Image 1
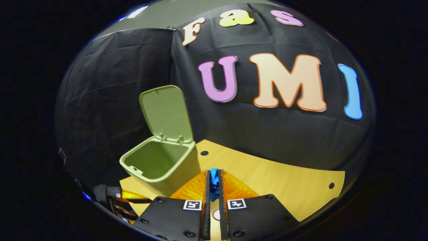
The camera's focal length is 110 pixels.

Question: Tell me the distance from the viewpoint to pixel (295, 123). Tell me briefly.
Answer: Pixel (295, 123) is at a depth of 34.1 cm.

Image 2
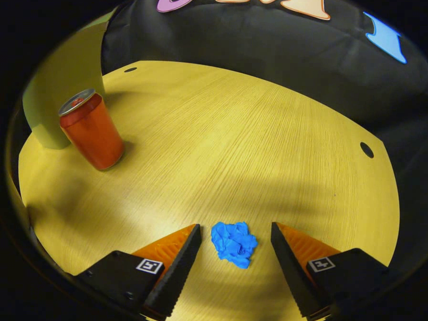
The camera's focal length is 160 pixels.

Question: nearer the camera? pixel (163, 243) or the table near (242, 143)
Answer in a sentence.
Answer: Of the two, pixel (163, 243) and the table near (242, 143), the one nearest the camera is pixel (163, 243).

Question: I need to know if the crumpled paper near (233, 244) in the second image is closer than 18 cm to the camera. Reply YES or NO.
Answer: YES

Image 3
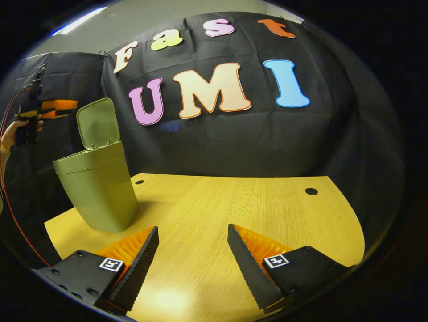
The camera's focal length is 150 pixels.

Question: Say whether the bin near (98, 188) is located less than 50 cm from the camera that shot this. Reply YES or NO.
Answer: YES

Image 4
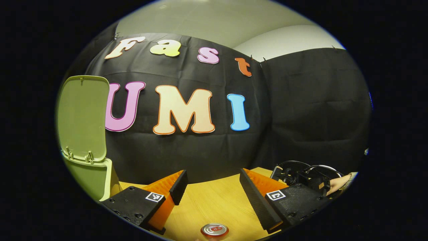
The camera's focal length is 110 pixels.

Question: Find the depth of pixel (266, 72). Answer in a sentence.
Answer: From where the picture was taken, pixel (266, 72) is about 100.0 cm away.

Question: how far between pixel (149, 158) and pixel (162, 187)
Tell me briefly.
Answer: The Euclidean distance from pixel (149, 158) to pixel (162, 187) measures 45.3 cm.

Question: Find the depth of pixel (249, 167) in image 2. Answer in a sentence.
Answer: The range from the camera to pixel (249, 167) in image 2 is 19.4 cm.

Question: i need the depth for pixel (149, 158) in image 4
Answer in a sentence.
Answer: Looking through the camera, pixel (149, 158) in image 4 is about 42.9 cm away.

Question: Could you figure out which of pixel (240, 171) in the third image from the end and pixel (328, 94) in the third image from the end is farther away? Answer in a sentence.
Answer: When pixel (240, 171) in the third image from the end and pixel (328, 94) in the third image from the end are compared by camera distance, the farther is pixel (328, 94) in the third image from the end.

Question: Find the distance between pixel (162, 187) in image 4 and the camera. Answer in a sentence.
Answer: From the lens, pixel (162, 187) in image 4 is about 8.2 cm away.

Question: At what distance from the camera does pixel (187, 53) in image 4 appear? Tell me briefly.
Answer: The depth of pixel (187, 53) in image 4 is 62.1 cm.

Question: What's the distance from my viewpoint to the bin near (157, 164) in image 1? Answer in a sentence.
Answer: Looking through the camera, the bin near (157, 164) in image 1 is about 38.6 cm away.

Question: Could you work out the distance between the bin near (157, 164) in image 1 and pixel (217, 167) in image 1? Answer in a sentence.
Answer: The segment joining the bin near (157, 164) in image 1 and pixel (217, 167) in image 1 has a length of 29.6 cm.

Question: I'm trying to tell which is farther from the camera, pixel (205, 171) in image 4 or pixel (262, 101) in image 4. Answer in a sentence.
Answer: Of pixel (205, 171) in image 4 and pixel (262, 101) in image 4, the one with the larger depth is pixel (262, 101) in image 4.

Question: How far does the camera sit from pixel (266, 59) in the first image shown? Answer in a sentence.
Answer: Looking through the camera, pixel (266, 59) in the first image shown is about 31.3 cm away.

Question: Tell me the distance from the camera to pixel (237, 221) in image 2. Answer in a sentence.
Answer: Pixel (237, 221) in image 2 has a depth from the camera of 14.6 cm.

